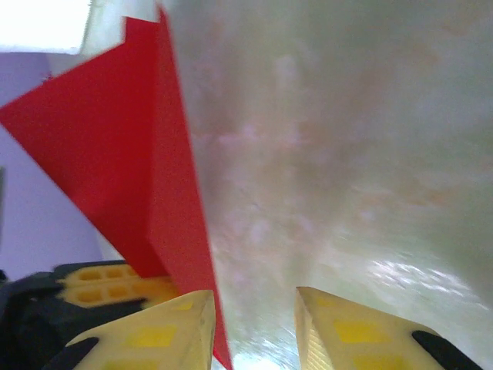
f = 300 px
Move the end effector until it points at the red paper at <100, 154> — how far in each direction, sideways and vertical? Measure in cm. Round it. Move the gripper 7 cm to the left and 3 cm up.
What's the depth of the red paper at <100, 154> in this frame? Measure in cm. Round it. Looks like 13 cm.
